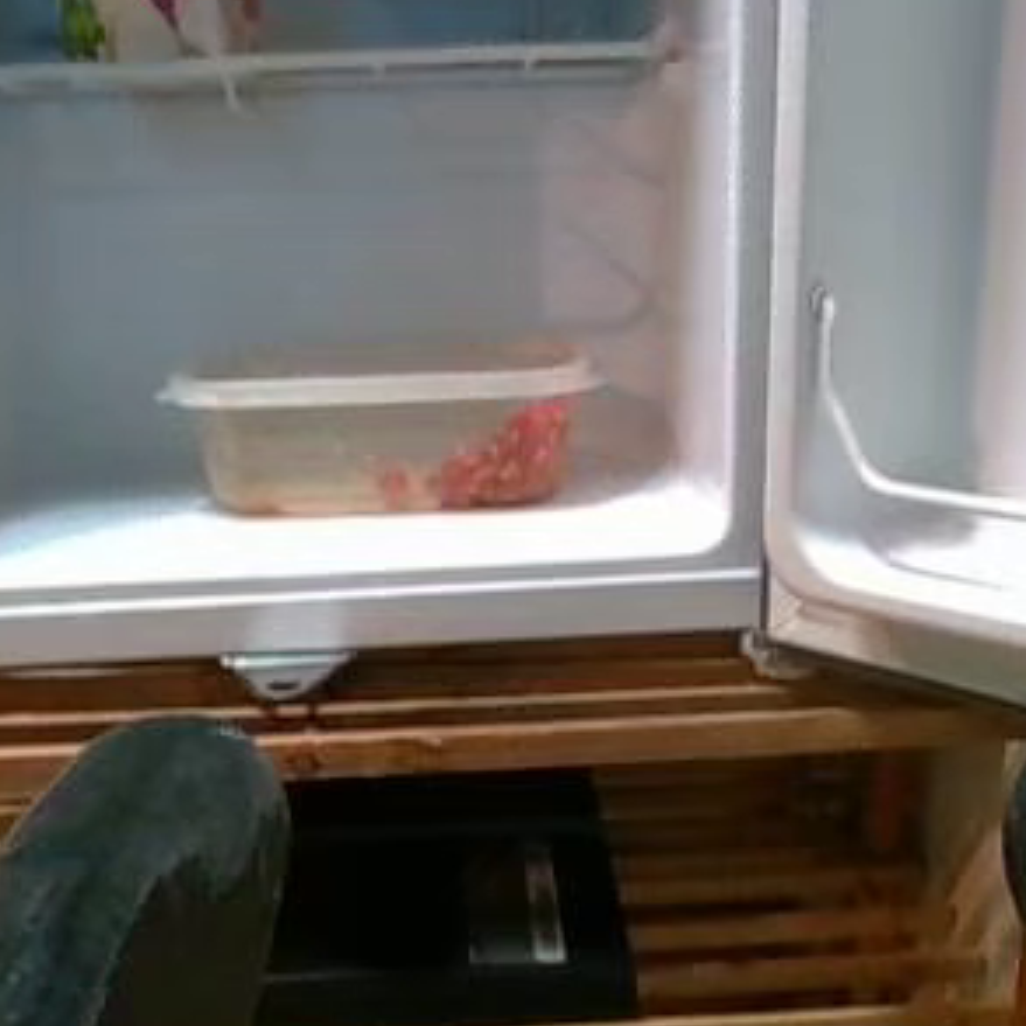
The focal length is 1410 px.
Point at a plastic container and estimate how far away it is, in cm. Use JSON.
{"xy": [463, 425], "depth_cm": 57.3}
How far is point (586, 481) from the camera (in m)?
0.624
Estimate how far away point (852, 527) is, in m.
0.376
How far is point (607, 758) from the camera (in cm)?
47.4
